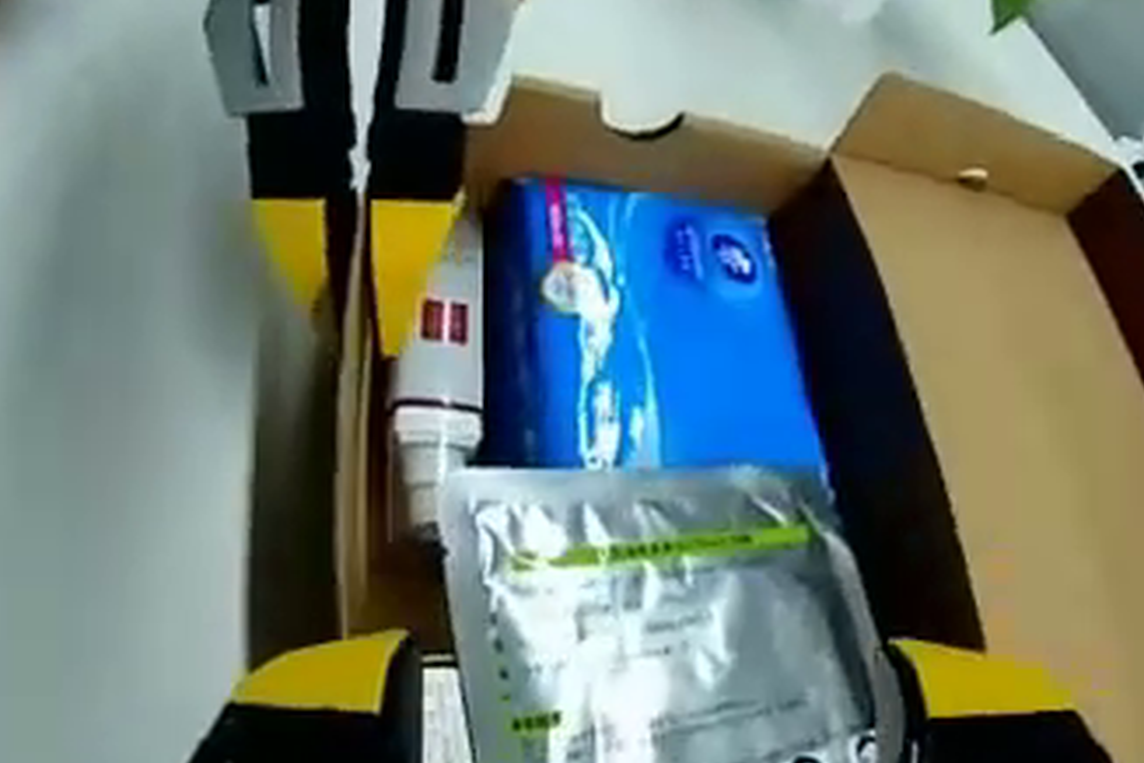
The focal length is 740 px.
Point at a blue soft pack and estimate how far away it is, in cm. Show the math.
Location: (641, 330)
Edge pixels: (486, 322), (787, 326)
Span in pixels = √((787 - 486)² + (326 - 322)²) = 301 px
Physical span ≈ 10.2 cm
Distance from the camera = focal length · physical span / span in pixels = 740 · 10.2 / 301 = 25.1 cm
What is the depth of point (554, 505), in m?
0.178
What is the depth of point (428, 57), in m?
0.165
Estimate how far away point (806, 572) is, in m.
0.196
